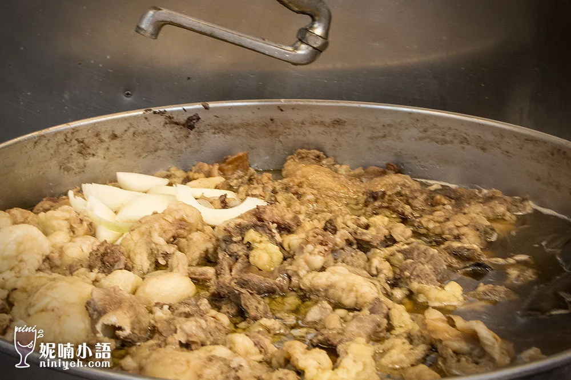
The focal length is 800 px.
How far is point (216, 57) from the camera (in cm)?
101.3
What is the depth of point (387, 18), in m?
1.000
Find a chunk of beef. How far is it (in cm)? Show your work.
Pixel: (192, 324)
Edge pixels: (155, 324), (229, 325)
Apparent span = sqrt((229 - 155)**2 + (325 - 324)**2) = 74 px
Physical span ~ 5.6 cm
Depth = focal length * physical span / apparent span = 800 * 5.6 / 74 = 60.5 cm
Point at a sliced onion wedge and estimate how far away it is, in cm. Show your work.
Pixel: (216, 213)
Edge pixels: (176, 197), (265, 204)
Apparent span = sqrt((265 - 176)**2 + (204 - 197)**2) = 89 px
Physical span ~ 8.5 cm
Depth = focal length * physical span / apparent span = 800 * 8.5 / 89 = 76.4 cm
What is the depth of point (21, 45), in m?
0.955
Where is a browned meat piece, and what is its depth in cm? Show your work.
Pixel: (168, 237)
Edge pixels: (125, 251), (208, 226)
Apparent span = sqrt((208 - 125)**2 + (251 - 226)**2) = 87 px
Physical span ~ 7.6 cm
Depth = focal length * physical span / apparent span = 800 * 7.6 / 87 = 69.9 cm
